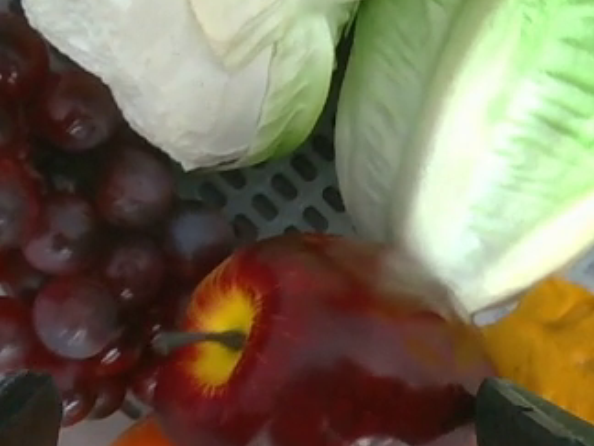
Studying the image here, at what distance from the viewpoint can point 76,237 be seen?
0.176 m

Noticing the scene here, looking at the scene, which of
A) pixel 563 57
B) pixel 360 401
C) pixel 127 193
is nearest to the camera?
pixel 360 401

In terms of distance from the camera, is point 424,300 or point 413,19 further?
point 413,19

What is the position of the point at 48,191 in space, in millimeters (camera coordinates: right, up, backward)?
(-60, 7, -175)

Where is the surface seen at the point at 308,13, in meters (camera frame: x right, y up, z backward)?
(0.003, 0.047, -0.170)

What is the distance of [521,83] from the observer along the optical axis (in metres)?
0.164

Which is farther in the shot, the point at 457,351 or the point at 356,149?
the point at 356,149

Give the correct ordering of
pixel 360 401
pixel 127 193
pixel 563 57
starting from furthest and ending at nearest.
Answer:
pixel 127 193 → pixel 563 57 → pixel 360 401

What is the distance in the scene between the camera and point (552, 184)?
6.84 inches

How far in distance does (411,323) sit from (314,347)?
0.022 m

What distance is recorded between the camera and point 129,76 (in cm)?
15.9

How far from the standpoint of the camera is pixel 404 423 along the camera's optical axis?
14.2 cm

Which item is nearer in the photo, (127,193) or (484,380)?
(484,380)

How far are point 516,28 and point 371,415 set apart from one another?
0.287 feet

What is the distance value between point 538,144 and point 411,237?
37 millimetres

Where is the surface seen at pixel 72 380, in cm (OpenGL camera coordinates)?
(-5.8, -4.0, -18.1)

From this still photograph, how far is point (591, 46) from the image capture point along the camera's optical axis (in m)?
0.160

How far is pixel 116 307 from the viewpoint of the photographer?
18.2 centimetres

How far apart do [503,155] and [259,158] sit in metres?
0.063

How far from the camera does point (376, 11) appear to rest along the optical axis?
0.628ft

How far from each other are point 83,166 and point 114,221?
1.6 centimetres

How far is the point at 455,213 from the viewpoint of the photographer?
0.178 meters

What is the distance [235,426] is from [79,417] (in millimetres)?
61
